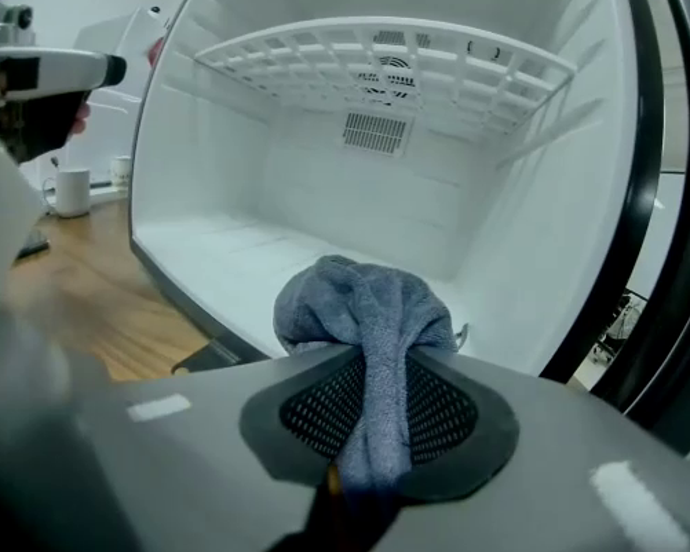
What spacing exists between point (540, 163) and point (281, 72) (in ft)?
0.903

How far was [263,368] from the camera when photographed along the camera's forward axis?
0.081 meters

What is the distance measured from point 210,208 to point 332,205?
7.23 inches

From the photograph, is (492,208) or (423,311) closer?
(423,311)

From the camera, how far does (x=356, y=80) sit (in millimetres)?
161

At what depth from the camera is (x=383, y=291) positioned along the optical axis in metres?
0.107

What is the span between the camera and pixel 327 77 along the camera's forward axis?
16.8cm

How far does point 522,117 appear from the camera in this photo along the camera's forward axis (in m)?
0.109

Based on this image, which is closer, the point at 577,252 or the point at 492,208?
the point at 577,252

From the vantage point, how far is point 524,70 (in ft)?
0.341

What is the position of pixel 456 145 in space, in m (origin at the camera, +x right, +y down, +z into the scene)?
(0.139, -0.167, 0.208)

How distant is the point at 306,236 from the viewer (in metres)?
0.326

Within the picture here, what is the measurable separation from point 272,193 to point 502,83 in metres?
0.357

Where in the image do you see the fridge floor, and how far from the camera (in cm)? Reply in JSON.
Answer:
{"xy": [259, 259], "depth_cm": 22.9}

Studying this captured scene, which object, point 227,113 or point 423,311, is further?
point 227,113

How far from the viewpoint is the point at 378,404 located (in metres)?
0.098

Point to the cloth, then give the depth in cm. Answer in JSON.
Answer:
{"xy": [369, 321], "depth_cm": 10.2}

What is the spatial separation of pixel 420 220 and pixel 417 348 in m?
0.212

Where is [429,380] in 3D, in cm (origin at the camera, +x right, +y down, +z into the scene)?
(3.4, 4.6, 8.2)
